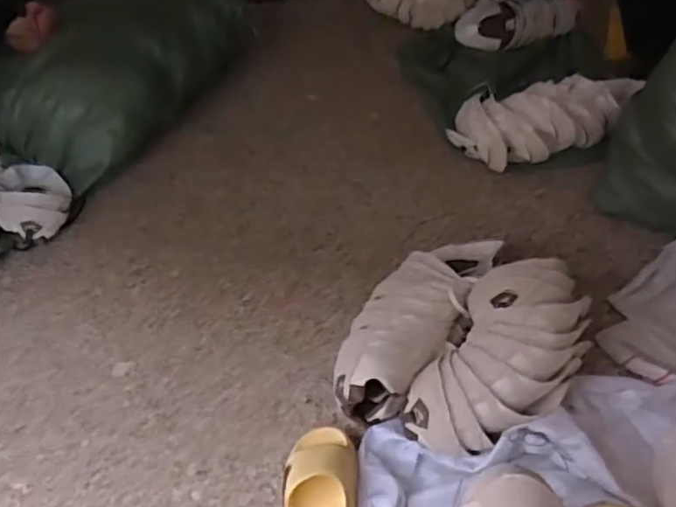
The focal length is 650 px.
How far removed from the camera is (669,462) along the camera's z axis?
34.55 inches

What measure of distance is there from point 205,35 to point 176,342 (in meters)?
0.997

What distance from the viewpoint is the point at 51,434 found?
3.622 ft

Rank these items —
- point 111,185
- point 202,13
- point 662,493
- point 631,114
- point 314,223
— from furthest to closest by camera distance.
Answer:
point 202,13
point 111,185
point 314,223
point 631,114
point 662,493

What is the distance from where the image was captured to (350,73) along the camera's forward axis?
74.58 inches

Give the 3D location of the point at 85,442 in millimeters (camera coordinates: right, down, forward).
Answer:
(-419, 314, 1081)

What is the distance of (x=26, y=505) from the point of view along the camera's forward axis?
1009 millimetres

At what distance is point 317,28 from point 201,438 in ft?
4.658

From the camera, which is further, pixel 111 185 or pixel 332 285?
pixel 111 185

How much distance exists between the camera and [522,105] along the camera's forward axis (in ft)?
4.536

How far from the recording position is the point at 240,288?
1.307 metres

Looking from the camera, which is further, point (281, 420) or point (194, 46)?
point (194, 46)

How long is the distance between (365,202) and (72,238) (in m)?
0.672

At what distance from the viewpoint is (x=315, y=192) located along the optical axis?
1503mm

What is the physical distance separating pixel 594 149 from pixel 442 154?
33.6 cm

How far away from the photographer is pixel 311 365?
1.125 m

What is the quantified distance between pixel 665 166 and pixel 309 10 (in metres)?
1.324

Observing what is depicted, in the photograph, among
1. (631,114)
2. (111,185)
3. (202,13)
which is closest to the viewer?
(631,114)

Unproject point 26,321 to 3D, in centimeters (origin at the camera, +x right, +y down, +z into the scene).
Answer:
(-63.5, 13.8, 133.2)

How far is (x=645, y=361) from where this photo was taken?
3.305 ft

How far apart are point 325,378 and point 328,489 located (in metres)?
0.241

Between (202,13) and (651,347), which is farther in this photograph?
(202,13)

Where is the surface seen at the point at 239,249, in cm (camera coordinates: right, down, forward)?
(-21.1, -0.8, 139.6)
